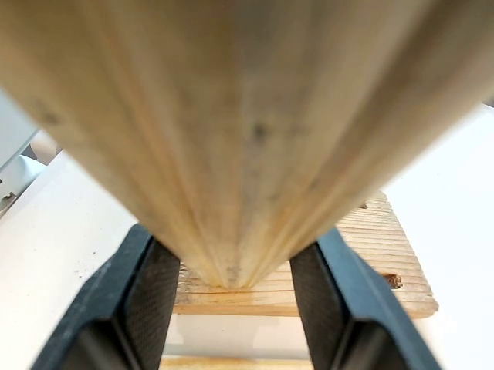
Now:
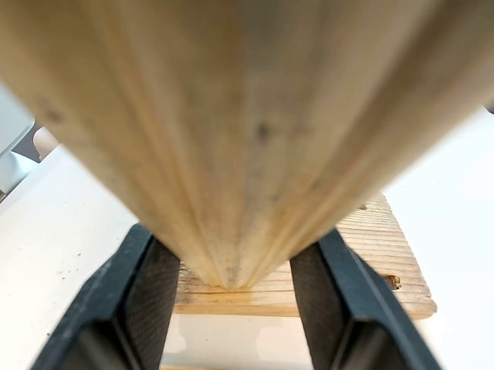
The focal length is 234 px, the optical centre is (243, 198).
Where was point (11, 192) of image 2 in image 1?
[21, 194]
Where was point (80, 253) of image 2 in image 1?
[95, 252]
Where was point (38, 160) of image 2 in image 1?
[46, 163]
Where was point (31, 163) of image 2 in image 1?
[39, 166]
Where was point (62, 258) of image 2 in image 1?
[78, 257]
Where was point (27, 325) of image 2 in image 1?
[47, 323]
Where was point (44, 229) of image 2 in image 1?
[57, 229]
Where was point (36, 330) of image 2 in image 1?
hidden
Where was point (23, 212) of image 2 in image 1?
[35, 213]
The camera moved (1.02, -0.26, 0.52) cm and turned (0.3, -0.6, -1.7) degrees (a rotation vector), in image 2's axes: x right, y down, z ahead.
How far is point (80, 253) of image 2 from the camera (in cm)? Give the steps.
Match in image 1: (95, 252)
Lens distortion: small
Corrected for the turn = (95, 252) rotated by (-0.3, 0.6, 1.7) degrees = (97, 249)
Shift in x = 97 − 80 = 17 px
Pixels from centre = 97 − 243 = -146 px
Depth = (focal length × move right − pixels from centre × move ahead) ÷ shift = (234 × 1.02 − (-146) × 0.52) ÷ 17 = (238.68 − (-75.92)) ÷ 17 = 314.6 ÷ 17 = 18.5 cm
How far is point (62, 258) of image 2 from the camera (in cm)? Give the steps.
Match in image 1: (78, 257)
Lens distortion: small
Corrected for the turn = (78, 257) rotated by (-0.3, 0.6, 1.7) degrees = (80, 253)
Shift in x = 80 − 62 = 18 px
Pixels from centre = 80 − 243 = -163 px
Depth = (focal length × move right − pixels from centre × move ahead) ÷ shift = (234 × 1.02 − (-163) × 0.52) ÷ 18 = (238.68 − (-84.76)) ÷ 18 = 323.44 ÷ 18 = 18.0 cm
